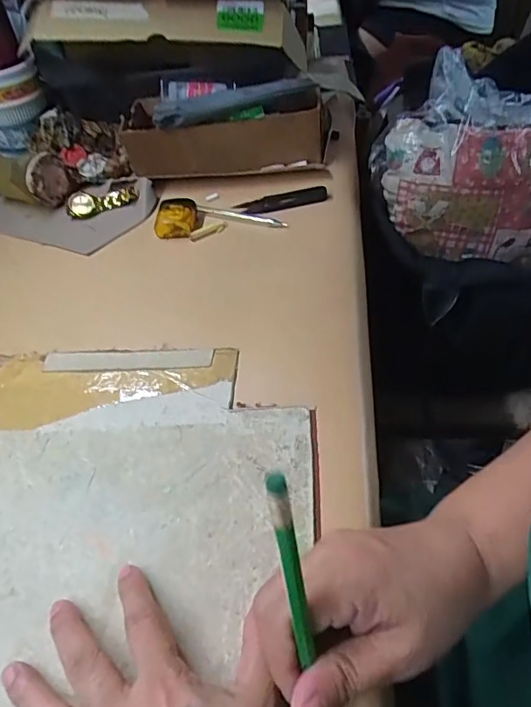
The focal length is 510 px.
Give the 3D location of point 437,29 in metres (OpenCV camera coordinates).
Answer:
(0.454, -0.859, 1.345)

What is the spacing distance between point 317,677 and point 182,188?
501mm

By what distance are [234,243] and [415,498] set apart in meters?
0.586

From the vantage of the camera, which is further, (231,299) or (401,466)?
(401,466)

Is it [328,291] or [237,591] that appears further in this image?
[328,291]

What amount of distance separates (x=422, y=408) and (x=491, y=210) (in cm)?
26.6

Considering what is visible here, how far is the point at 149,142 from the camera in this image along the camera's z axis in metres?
0.556

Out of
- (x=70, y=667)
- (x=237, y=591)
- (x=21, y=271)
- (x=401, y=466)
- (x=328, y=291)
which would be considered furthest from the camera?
(x=401, y=466)

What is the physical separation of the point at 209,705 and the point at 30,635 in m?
0.117

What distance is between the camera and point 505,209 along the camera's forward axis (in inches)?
20.61

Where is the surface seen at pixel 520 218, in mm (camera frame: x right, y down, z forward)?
(267, -141, 532)

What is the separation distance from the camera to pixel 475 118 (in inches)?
20.04

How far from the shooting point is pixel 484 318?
1.795ft

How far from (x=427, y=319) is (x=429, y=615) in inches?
15.87

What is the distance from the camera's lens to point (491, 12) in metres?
1.391

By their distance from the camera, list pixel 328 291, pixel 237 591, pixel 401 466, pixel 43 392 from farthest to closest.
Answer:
pixel 401 466 > pixel 328 291 > pixel 43 392 > pixel 237 591

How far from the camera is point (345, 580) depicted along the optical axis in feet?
0.677

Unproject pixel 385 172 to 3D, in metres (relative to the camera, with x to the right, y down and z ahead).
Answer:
(0.129, -0.194, 0.544)

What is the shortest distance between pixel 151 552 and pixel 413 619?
0.513 ft

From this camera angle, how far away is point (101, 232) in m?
0.536

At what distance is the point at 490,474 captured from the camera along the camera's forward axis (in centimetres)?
26.3

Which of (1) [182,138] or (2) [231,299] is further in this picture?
(1) [182,138]

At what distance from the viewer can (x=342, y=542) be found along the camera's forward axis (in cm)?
22.6
